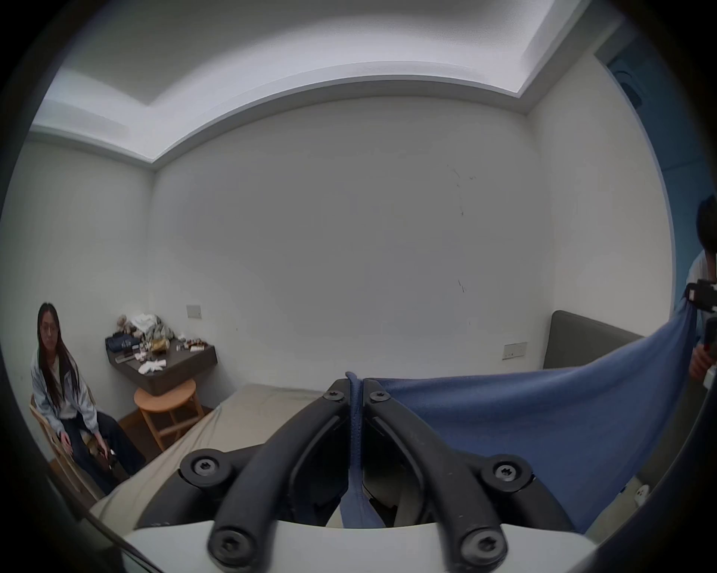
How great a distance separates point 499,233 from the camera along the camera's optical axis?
985 millimetres

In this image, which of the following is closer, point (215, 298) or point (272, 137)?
point (272, 137)

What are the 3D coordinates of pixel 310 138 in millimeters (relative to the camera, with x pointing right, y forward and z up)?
(-295, 1074, 912)

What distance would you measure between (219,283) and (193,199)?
735 mm

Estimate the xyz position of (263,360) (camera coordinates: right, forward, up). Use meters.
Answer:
(-0.613, 1.234, -0.472)

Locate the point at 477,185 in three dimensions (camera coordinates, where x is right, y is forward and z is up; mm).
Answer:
(660, 977, 567)

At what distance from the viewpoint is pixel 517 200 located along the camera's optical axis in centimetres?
94.5

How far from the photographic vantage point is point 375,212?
1.068 m

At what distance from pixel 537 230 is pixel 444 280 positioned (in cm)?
69.2

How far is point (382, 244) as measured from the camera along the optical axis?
107.9 cm

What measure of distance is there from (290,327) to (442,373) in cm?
92.1

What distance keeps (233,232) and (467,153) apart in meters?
1.512

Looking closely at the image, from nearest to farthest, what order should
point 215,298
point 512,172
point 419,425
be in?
point 419,425 < point 512,172 < point 215,298

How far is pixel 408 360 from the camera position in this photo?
111.2 cm

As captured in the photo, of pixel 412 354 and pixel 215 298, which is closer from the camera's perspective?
pixel 412 354

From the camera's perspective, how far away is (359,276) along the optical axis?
110.8 cm

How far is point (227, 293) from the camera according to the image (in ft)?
4.033

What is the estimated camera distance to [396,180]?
3.403 ft

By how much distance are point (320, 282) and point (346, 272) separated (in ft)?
0.495

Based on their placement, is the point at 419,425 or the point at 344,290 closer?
the point at 419,425

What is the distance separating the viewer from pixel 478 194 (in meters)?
0.981

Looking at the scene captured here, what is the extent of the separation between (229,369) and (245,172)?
1388 mm

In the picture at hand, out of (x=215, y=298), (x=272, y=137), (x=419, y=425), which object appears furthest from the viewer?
(x=215, y=298)
